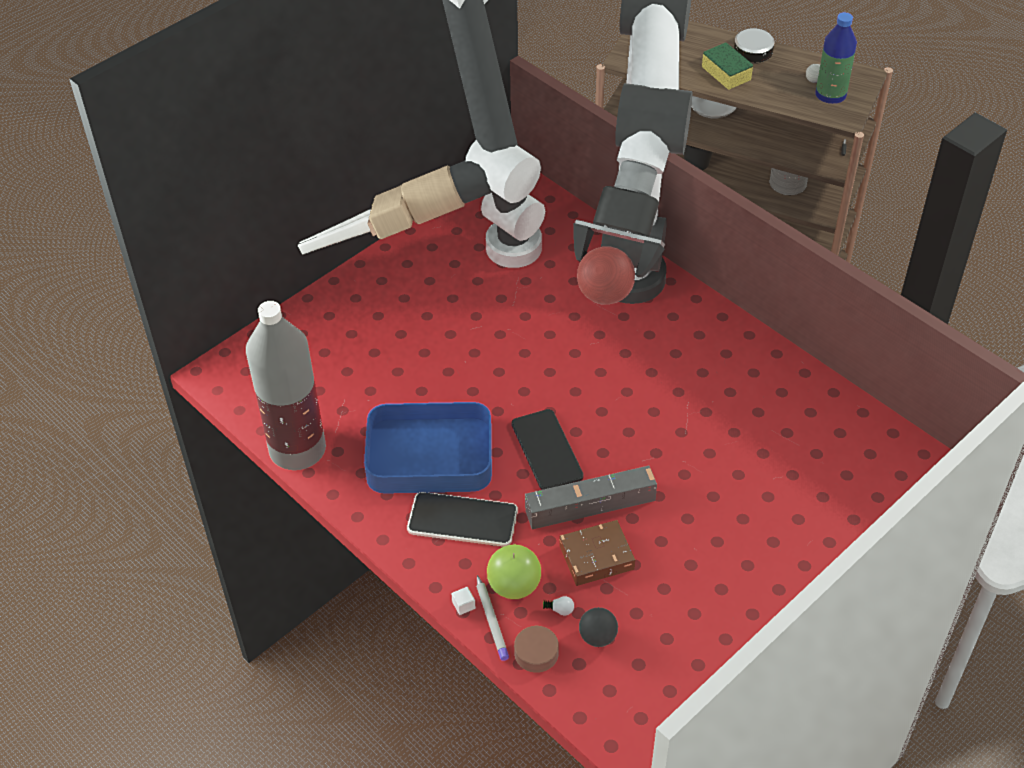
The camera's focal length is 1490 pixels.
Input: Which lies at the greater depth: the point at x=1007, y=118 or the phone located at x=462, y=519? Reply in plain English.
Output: Comparing how far the point at x=1007, y=118 and the phone located at x=462, y=519 are from the camera, the farther is the point at x=1007, y=118.
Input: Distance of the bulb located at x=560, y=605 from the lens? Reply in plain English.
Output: From where the picture was taken, the bulb located at x=560, y=605 is about 2.08 m away.
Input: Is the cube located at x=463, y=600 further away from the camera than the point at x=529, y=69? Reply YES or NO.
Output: NO
